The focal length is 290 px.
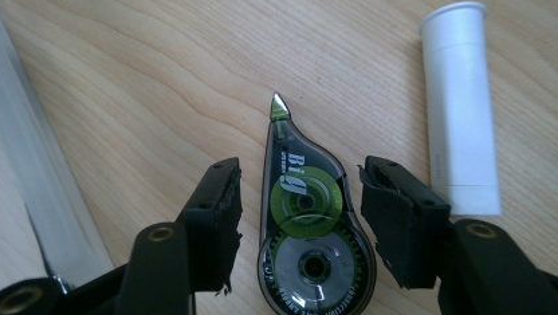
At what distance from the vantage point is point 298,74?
5.92 inches

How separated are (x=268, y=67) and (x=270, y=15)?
3.0cm

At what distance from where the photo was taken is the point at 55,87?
0.160 m

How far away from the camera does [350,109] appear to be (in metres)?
0.145

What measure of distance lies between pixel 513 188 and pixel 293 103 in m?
0.110

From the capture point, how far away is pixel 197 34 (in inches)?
6.24

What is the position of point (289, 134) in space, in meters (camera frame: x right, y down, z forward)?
(0.005, -0.010, 0.133)

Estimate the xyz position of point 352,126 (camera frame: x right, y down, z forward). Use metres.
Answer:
(0.036, -0.015, 0.144)

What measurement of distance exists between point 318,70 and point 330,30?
23mm

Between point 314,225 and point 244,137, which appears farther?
point 244,137

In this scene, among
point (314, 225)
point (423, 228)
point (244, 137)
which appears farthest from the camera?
point (244, 137)

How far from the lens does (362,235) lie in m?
0.125

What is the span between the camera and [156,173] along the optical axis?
0.147 meters

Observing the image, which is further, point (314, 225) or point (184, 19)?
point (184, 19)

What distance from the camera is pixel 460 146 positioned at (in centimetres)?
11.8

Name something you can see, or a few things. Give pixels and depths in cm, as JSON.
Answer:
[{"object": "tape dispenser", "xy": [309, 235], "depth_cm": 12.4}]

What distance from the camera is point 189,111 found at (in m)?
0.152

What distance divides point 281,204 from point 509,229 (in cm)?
10.4
